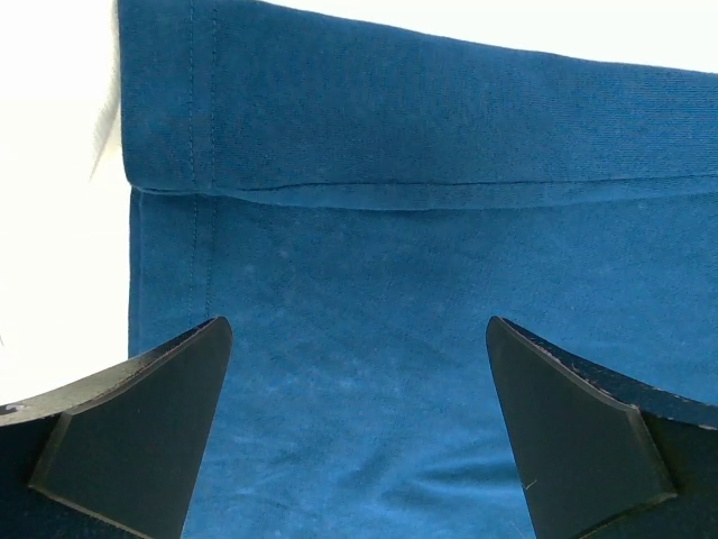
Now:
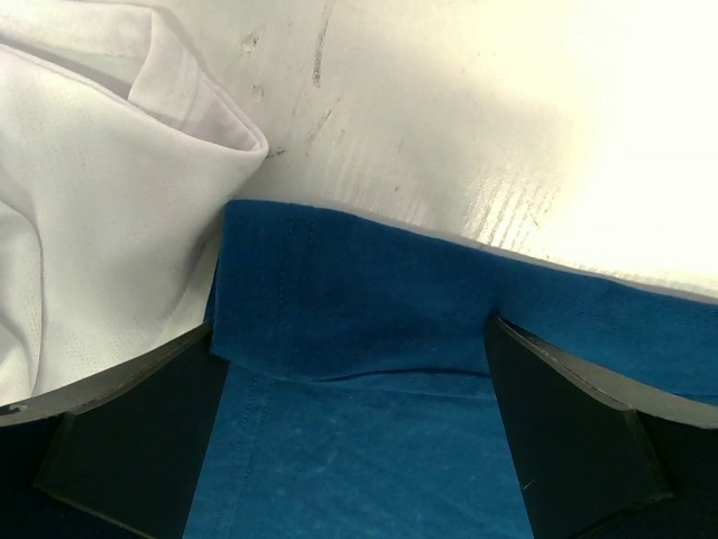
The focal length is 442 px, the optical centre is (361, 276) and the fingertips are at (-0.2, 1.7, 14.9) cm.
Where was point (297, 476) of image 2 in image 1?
[258, 323]
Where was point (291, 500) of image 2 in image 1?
[256, 352]
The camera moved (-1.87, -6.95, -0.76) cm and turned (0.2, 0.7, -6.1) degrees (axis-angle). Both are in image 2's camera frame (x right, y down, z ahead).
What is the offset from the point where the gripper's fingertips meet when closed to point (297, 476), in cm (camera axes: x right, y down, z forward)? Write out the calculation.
Same point in image 1: (258, 323)
Lens distortion: small
Without the rotation = (258, 323) rotated by (-0.2, -0.7, 6.1) degrees = (248, 313)
Shift in y = 313 - 476 = -163 px
Pixels from centre = 313 - 276 = 37 px
Depth = (focal length * move down - pixels from centre * move ahead) / shift = (442 * (-6.95) - 37 * (-0.76)) / (-163) = (-3071.9 - (-28.12)) / (-163) = -3043.78 / (-163) = 18.7 cm
Right of the camera = (x - centre x) * depth / focal length = (297 - 361) * 18.7 / 442 = -2.7 cm
Down from the camera = (y - centre y) * depth / focal length = (476 - 276) * 18.7 / 442 = 8.5 cm
Offset = (right, down, depth) - fingertips = (-2.7, 8.5, 18.7) - (-0.2, 1.7, 14.9) = (-2.5, 6.8, 3.8) cm
Between the fingers? no
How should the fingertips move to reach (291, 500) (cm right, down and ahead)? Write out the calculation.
Same point in image 1: (256, 352)
Lens distortion: small
Without the rotation = (256, 352) rotated by (-0.2, -0.7, 6.1) degrees = (243, 342)
Shift in y = 342 - 500 = -158 px
Pixels from centre = 342 - 276 = 66 px
Depth = (focal length * move down - pixels from centre * move ahead) / shift = (442 * (-6.95) - 66 * (-0.76)) / (-158) = (-3071.9 - (-50.16)) / (-158) = -3021.74 / (-158) = 19.1 cm
Right of the camera = (x - centre x) * depth / focal length = (291 - 361) * 19.1 / 442 = -3.0 cm
Down from the camera = (y - centre y) * depth / focal length = (500 - 276) * 19.1 / 442 = 9.7 cm
Offset = (right, down, depth) - fingertips = (-3.0, 9.7, 19.1) - (-0.2, 1.7, 14.9) = (-2.8, 8.0, 4.2) cm
Between the fingers? no
